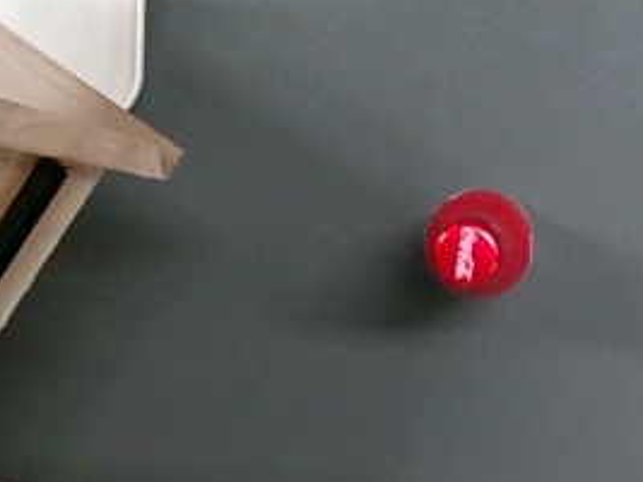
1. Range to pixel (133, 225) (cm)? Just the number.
60.7
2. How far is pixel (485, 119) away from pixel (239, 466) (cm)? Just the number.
26.6
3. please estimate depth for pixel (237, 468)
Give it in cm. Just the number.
60.1
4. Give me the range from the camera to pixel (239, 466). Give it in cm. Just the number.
60.0
